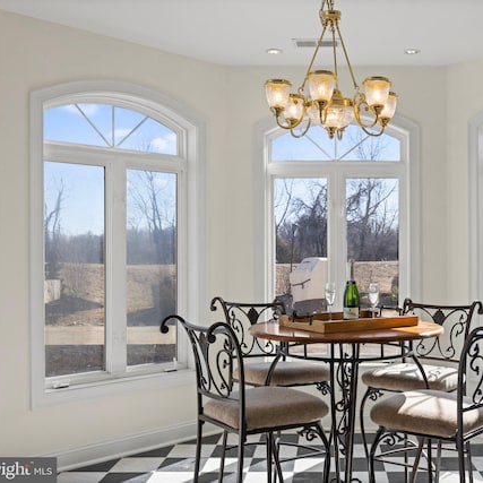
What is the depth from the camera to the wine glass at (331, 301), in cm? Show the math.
Opposite edges: (330, 282), (330, 316)
Real span across the line of sight ≈ 18.5 cm
Span in the image = 316 − 282 = 34 px
Focal length ≈ 660 px
Depth = focal length × real span ÷ span in the image = 660 × 18.5 ÷ 34 = 359.1 cm
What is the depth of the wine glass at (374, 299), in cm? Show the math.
Opposite edges: (373, 282), (374, 316)
Real span across the line of sight ≈ 18.3 cm
Span in the image = √((374 − 373)² + (316 − 282)²) = 34 px
Depth = focal length × real span ÷ span in the image = 660 × 18.3 ÷ 34 = 355.2 cm
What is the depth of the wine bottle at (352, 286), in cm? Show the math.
Opposite edges: (351, 260), (351, 319)
Real span across the line of sight ≈ 30.9 cm
Span in the image = 319 − 260 = 59 px
Depth = focal length × real span ÷ span in the image = 660 × 30.9 ÷ 59 = 345.7 cm
